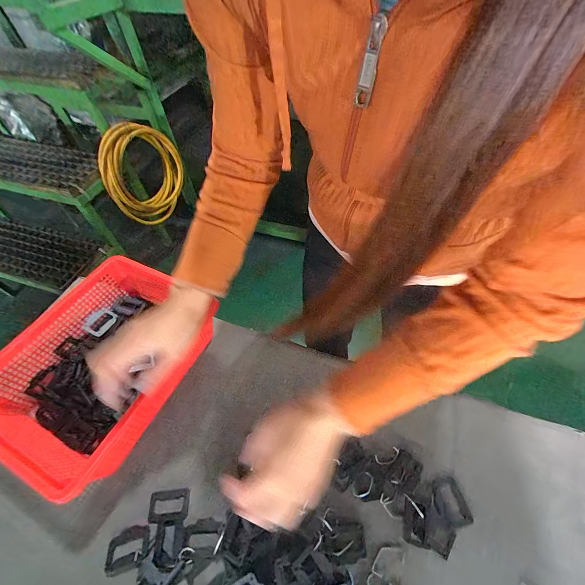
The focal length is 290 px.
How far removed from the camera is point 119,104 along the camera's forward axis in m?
1.17

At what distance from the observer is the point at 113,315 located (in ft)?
1.71

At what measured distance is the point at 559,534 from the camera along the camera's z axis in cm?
35.5

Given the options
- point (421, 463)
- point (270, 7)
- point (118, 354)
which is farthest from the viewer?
point (421, 463)

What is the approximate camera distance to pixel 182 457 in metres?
0.42

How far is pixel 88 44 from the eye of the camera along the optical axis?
37.38 inches

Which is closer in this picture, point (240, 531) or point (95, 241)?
point (240, 531)

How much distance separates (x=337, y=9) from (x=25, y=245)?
1.50m

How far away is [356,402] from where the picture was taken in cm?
25.6

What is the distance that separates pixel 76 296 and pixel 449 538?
650mm

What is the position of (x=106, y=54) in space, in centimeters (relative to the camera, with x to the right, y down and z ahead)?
(-64.4, -82.1, 99.4)

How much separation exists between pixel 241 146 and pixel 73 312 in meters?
0.40

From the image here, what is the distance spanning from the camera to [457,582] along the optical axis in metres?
0.34

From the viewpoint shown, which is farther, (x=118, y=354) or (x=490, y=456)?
(x=490, y=456)

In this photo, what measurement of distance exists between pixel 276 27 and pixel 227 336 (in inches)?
17.25

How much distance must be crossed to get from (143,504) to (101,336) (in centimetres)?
27.0

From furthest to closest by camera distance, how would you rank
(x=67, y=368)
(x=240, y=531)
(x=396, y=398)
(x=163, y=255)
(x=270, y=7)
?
(x=163, y=255)
(x=67, y=368)
(x=240, y=531)
(x=396, y=398)
(x=270, y=7)

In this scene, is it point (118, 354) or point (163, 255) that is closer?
point (118, 354)

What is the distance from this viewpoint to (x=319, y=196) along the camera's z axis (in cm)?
40.1

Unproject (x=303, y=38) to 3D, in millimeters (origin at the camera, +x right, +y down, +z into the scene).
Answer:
(7, -158, 178)

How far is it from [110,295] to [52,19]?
95.3 centimetres

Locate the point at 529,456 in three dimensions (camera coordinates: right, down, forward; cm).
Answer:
(33.9, 23.4, 40.4)

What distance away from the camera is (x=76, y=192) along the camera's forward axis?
1038 mm
